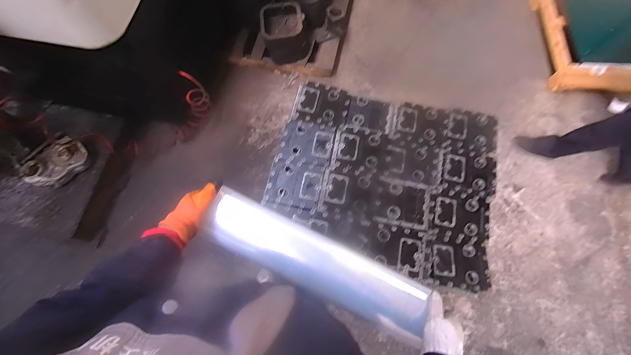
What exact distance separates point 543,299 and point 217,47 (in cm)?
222.0

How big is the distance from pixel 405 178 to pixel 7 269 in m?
2.184

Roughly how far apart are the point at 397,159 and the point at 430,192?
223 millimetres

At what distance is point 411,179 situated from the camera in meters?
1.314

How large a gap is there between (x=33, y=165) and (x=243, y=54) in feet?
4.023

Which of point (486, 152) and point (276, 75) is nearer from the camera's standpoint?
point (486, 152)

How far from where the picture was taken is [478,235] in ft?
4.116

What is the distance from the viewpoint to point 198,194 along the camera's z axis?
534 mm

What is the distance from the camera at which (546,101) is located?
1734mm

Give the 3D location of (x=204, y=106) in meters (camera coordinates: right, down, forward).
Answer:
(-0.575, -0.368, 1.421)

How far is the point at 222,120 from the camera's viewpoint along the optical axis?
1.664 metres

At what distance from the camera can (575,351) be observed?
4.321ft

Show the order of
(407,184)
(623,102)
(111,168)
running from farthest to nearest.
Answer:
(623,102) → (111,168) → (407,184)

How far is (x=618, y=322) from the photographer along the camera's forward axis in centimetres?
136.8

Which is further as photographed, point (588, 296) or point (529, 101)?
point (529, 101)

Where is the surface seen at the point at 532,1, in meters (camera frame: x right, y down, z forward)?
(1.448, -1.177, 1.828)

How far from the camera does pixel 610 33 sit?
1.474 meters

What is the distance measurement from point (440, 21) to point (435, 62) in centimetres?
33.0

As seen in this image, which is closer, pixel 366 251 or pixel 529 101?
pixel 366 251

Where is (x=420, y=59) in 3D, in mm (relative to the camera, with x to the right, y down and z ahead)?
(673, -753, 1751)

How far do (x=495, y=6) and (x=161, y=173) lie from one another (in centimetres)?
240.1

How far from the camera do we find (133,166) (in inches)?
61.08

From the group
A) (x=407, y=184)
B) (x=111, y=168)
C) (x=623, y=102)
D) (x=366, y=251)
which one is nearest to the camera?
(x=366, y=251)
